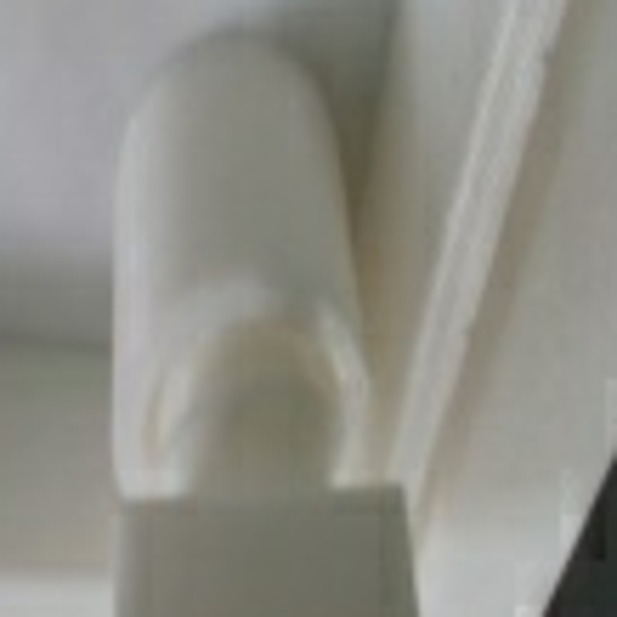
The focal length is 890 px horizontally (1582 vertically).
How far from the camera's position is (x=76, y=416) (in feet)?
0.442

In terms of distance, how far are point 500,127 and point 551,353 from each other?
23 millimetres

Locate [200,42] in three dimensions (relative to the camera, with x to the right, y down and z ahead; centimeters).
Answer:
(-1.4, -2.0, 12.0)

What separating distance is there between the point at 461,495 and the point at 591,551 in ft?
0.235

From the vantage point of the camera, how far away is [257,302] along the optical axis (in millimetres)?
104

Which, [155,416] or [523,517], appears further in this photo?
[523,517]

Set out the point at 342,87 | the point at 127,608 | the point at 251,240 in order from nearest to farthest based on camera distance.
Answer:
the point at 127,608 < the point at 251,240 < the point at 342,87

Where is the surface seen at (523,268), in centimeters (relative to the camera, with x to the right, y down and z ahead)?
(2.5, -0.2, 10.9)

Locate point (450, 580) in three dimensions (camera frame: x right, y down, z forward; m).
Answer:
(0.021, 0.022, 0.133)

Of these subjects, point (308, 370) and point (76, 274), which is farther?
point (76, 274)

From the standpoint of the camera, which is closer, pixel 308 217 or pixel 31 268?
pixel 308 217

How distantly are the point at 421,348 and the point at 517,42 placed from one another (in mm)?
25

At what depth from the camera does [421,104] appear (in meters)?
0.113

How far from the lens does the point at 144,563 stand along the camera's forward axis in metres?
0.078

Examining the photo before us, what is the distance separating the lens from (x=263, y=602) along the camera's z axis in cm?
7.8

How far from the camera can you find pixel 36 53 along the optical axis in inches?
4.64

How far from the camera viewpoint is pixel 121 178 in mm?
123

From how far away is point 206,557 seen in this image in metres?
0.079

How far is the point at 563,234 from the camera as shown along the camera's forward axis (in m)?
0.107

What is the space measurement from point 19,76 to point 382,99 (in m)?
0.050

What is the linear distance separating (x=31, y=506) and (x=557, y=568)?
7.7 cm

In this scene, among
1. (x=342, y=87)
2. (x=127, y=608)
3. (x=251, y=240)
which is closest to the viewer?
(x=127, y=608)
